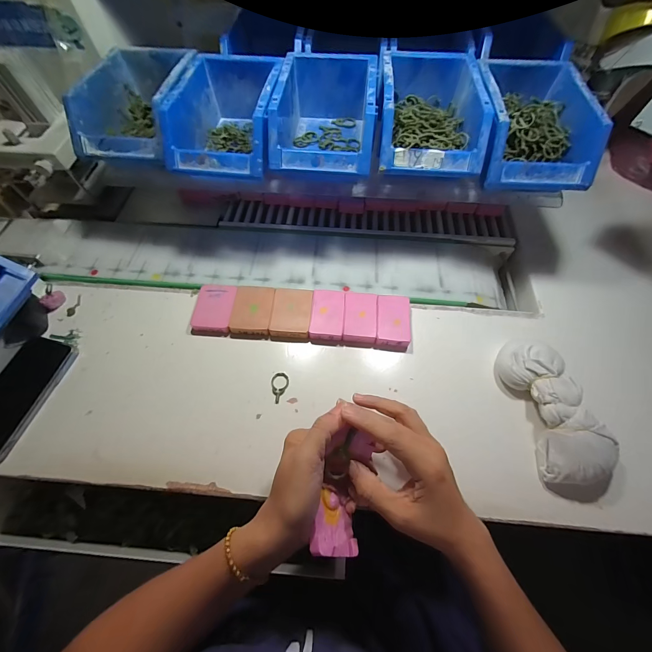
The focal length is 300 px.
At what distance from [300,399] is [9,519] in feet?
1.312

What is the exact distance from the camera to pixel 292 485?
0.237 meters

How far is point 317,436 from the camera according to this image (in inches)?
9.96

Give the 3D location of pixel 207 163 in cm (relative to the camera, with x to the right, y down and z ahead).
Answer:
(-14.5, -20.0, 36.6)

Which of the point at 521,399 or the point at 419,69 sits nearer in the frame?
the point at 521,399

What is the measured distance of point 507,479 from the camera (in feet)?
1.115

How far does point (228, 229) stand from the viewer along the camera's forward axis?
0.504 m

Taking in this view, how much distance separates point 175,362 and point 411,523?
331 millimetres

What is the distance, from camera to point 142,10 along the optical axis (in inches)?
19.04

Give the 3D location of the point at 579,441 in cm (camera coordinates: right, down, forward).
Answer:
(25.9, 11.8, 30.4)

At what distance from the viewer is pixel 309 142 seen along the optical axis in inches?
17.01

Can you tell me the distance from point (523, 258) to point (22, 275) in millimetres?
705

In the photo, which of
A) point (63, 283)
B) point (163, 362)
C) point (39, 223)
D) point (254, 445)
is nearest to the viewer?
point (254, 445)

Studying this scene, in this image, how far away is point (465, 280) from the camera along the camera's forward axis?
448 mm

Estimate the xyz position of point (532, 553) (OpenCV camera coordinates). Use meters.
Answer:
(0.557, 0.615, 0.804)

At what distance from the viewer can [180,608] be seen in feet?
0.752

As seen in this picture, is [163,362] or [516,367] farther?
[163,362]

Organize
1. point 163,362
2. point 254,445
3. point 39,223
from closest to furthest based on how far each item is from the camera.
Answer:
1. point 254,445
2. point 163,362
3. point 39,223

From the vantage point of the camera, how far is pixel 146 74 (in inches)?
17.05

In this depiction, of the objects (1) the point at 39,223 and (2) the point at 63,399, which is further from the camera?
(1) the point at 39,223

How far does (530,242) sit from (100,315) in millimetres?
684

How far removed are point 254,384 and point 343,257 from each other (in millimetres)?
235

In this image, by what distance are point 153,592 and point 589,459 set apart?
42.0 centimetres
